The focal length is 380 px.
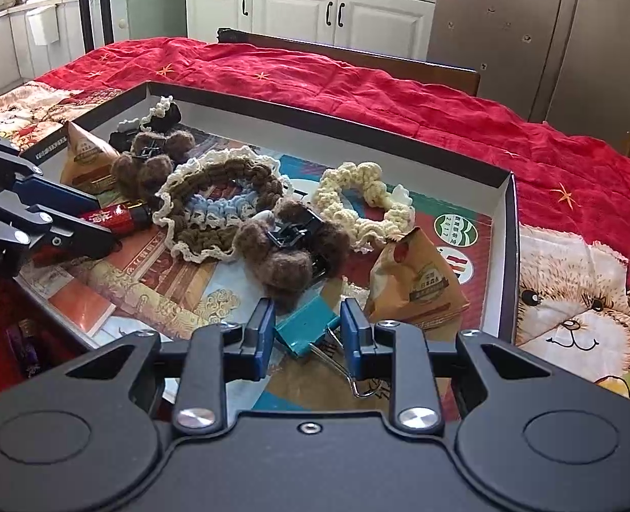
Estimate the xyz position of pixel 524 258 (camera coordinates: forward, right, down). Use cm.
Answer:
(22.3, 13.8, 0.5)

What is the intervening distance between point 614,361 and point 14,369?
1.082 feet

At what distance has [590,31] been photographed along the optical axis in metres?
0.77

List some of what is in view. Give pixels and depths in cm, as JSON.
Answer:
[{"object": "teal binder clip", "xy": [304, 328], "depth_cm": 16.5}]

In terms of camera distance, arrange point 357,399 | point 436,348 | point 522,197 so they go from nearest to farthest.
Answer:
1. point 436,348
2. point 357,399
3. point 522,197

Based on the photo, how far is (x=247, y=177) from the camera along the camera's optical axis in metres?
0.21

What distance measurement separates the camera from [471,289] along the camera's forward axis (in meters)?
0.20

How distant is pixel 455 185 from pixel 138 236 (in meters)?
0.21

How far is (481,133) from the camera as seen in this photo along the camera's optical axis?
0.34 m

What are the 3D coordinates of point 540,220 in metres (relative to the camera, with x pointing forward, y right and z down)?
(0.251, 0.172, -0.023)

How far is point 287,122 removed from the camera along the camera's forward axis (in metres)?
0.27

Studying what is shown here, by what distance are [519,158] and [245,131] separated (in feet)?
0.83

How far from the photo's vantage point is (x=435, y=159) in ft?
0.80

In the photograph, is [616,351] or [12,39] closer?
[616,351]

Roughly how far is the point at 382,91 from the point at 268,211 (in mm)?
270

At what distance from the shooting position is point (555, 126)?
101.9 centimetres

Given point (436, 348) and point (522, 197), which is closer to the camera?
point (436, 348)

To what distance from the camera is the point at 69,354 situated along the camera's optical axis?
154 millimetres
